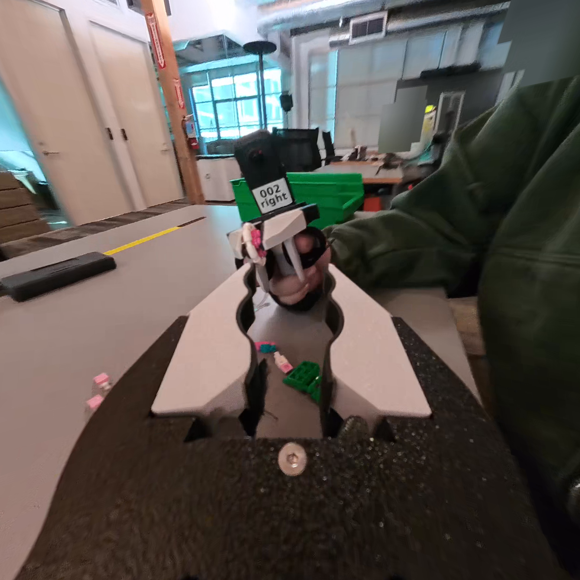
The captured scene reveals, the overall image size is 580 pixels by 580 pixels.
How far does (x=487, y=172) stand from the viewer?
0.277 m

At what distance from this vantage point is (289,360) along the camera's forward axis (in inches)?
8.77

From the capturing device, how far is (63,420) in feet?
0.588

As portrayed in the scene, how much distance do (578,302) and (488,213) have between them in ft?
0.478

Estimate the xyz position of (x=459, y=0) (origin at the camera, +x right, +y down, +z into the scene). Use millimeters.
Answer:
(2766, -4726, 3976)

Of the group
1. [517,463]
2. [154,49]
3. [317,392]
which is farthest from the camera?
[154,49]

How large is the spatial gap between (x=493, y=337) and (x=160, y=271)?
462 millimetres

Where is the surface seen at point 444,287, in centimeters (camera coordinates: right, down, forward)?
(20.2, -0.4, 31.9)

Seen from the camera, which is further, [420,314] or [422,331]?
[420,314]

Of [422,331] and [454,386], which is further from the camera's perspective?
[422,331]

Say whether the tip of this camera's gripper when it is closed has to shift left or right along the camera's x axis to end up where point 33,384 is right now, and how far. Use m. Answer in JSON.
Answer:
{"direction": "left", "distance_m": 0.220}

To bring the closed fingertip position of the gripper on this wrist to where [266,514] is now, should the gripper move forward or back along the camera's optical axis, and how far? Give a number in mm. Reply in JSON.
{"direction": "back", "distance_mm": 110}

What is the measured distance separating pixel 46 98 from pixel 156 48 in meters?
1.493

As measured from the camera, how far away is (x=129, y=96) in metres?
3.818

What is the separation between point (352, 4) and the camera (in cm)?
384.8

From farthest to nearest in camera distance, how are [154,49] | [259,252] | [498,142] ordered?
[154,49] > [498,142] > [259,252]

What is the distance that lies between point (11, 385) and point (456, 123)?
3.151m

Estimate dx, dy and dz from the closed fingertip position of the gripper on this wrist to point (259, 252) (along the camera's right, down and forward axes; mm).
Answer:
(-19, -8, -1)

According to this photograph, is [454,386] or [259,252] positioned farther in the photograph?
[259,252]

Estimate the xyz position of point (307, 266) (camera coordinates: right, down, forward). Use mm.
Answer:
(17, -23, 232)

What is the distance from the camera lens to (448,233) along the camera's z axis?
1.003 ft

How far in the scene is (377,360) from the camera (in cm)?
7.6

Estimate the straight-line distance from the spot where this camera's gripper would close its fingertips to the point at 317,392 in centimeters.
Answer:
9.8

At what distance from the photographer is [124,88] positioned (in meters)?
3.730

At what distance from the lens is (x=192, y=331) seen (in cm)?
8.6

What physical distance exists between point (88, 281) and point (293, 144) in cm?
211.9

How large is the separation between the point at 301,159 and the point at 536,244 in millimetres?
2310
